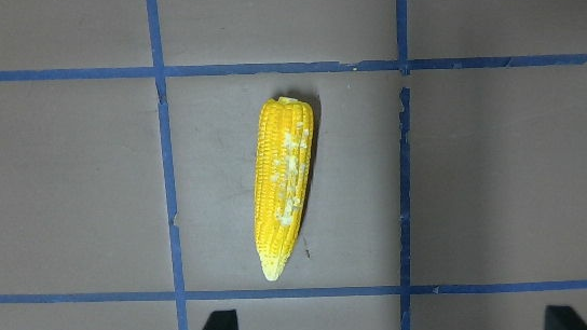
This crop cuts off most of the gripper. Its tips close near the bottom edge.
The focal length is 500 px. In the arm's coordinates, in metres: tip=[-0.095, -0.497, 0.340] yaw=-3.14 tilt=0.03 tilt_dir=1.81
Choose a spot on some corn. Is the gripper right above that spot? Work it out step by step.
Corn: pixel (286, 120)
Where the gripper would land: (360, 147)
Error right in the image ≈ -0.068 m
Error up in the image ≈ 0.034 m
Image right, in the arm's axes = (cos(yaw), sin(yaw)) = (cos(-3.14), sin(-3.14)) = (-1.000, -0.002)
Image up, in the arm's axes = (-sin(yaw), cos(yaw)) = (0.002, -1.000)
Move = error right × image right + error up × image up = -0.068 × (-1.000, -0.002) + 0.034 × (0.002, -1.000) = (0.068, -0.034) m
New position = tip + move = (-0.095, -0.497) + (0.068, -0.034) = (-0.027, -0.531) m
Length of the move = √(0.068² + (-0.034)²) = 0.076 m
Lined up (within 0.02 m)? 0.076 ≥ 0.02, so no
